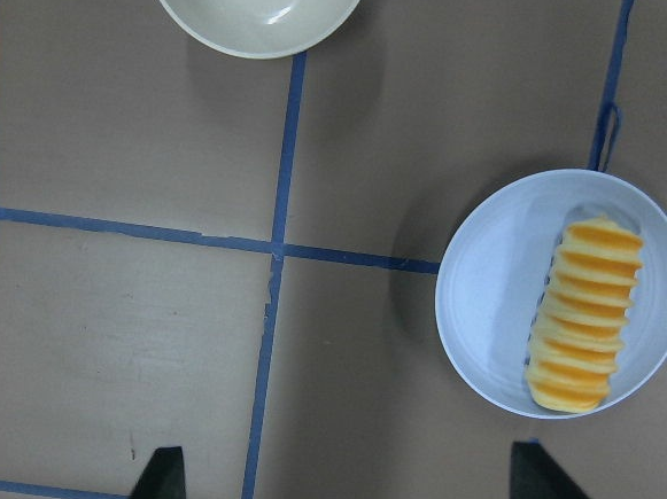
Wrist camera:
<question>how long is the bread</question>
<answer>0.153 meters</answer>
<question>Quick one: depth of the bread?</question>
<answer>0.401 meters</answer>
